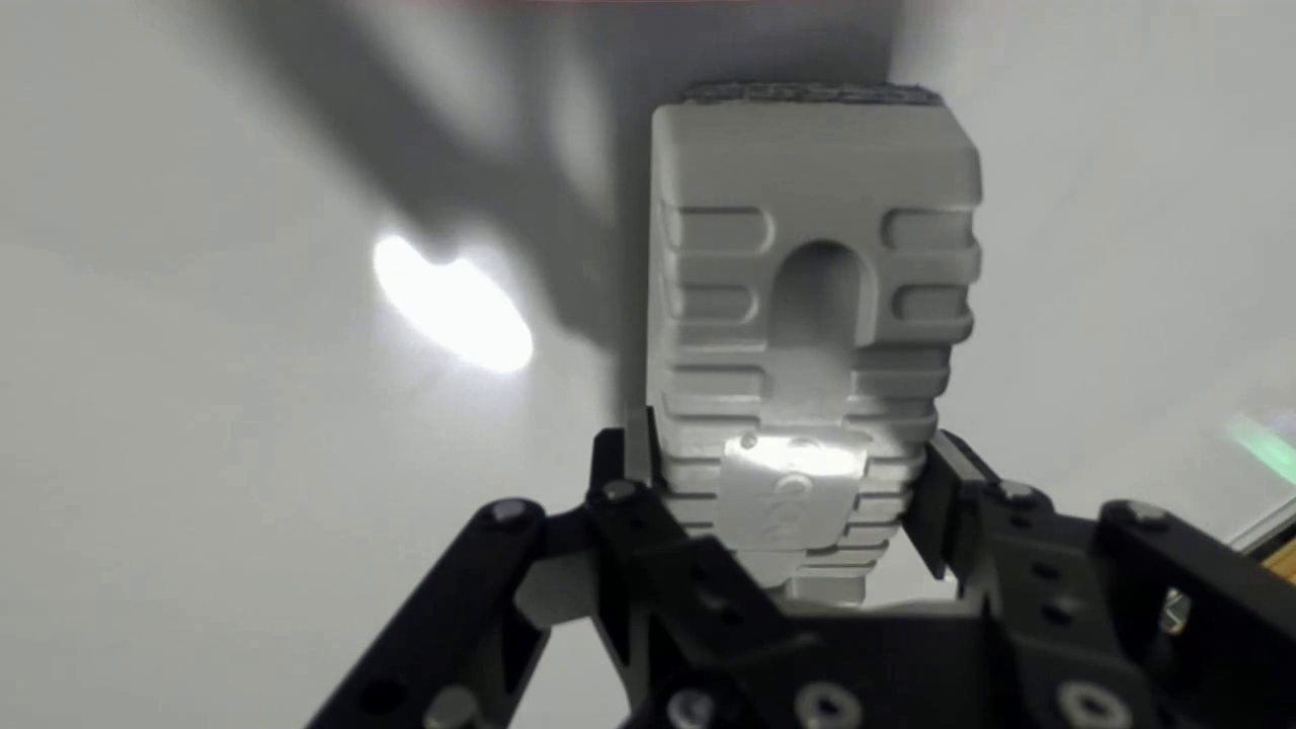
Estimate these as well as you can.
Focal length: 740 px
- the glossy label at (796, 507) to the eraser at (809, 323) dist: 4.2cm.
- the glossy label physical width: 2.9cm.
